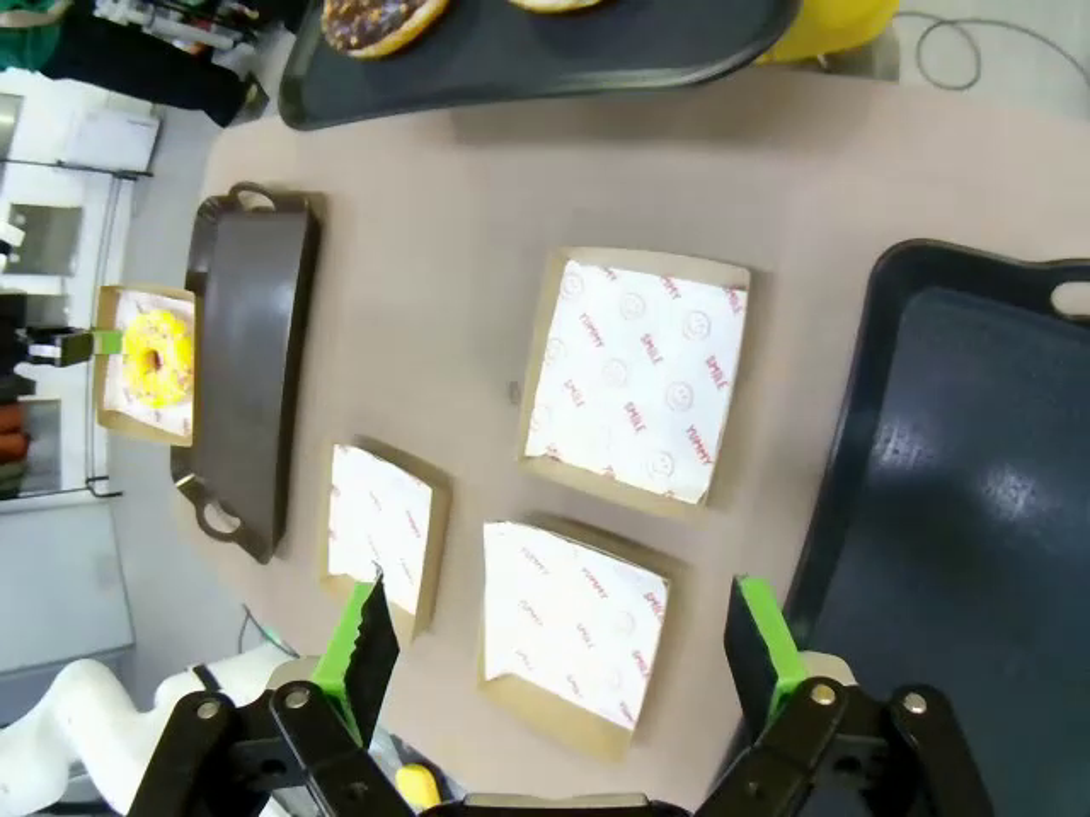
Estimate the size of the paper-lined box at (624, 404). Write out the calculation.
Real span: about 15.9 cm
Opposite edges: (608, 498), (653, 251)
Span in pixels = sqrt((653 - 608)^2 + (498 - 251)^2) = 251 px
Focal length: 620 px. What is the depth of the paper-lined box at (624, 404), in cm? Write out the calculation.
Distance from the camera = focal length * real span / span in pixels = 620 * 15.9 / 251 = 39.3 cm
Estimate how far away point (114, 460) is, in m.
3.223
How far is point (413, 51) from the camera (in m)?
0.323
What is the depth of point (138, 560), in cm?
309.5
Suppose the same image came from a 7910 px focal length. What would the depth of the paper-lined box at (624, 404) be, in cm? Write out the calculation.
Distance from the camera = focal length * real span / span in pixels = 7910 * 15.9 / 251 = 501.1 cm
